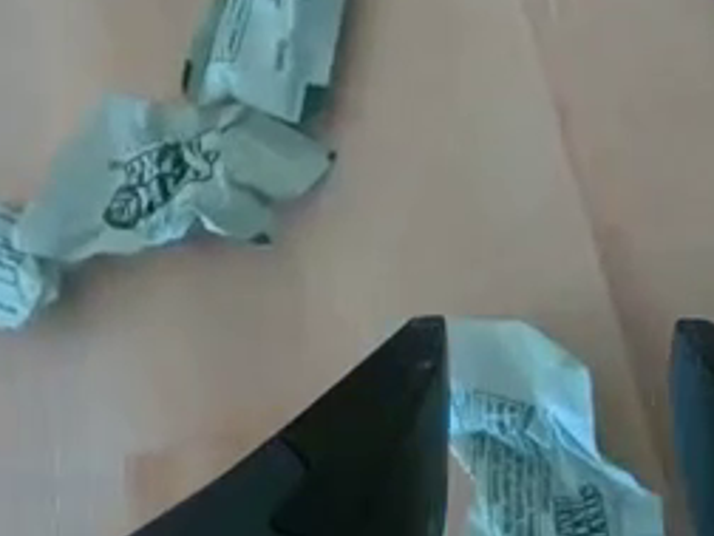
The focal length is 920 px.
Taking depth into account, the surface at (x=262, y=350) and the surface at (x=468, y=307) are 36mm apart.
The depth at the surface at (x=468, y=307) is 141mm.
The camera is separated from the surface at (x=7, y=106) by 186mm.
